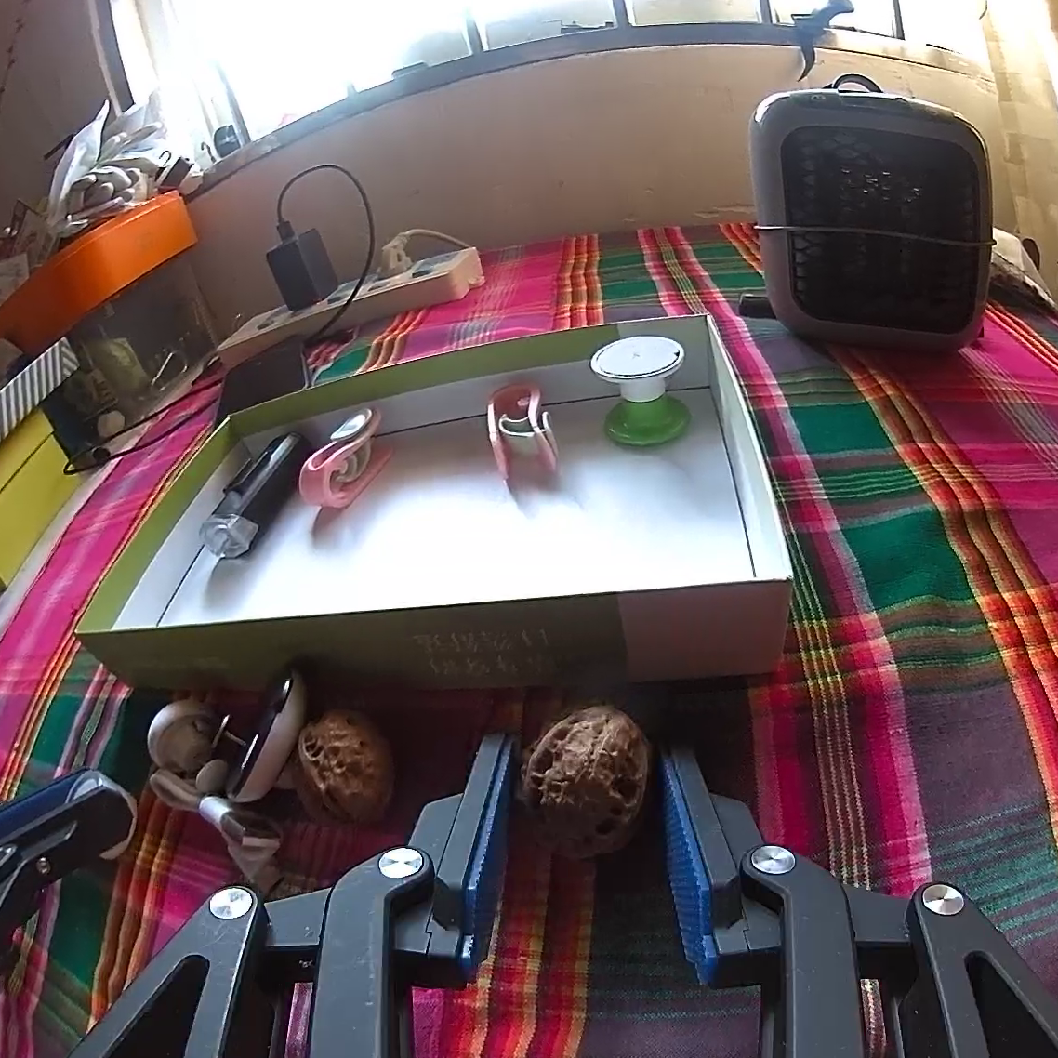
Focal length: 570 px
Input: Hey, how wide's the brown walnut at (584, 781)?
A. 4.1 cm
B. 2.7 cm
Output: B.
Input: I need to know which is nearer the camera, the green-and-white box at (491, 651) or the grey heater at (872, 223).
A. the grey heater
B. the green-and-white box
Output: B.
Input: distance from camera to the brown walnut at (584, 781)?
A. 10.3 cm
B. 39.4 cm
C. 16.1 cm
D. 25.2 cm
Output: A.
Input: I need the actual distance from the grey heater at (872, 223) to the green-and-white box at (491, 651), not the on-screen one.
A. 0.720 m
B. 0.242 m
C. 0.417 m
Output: B.
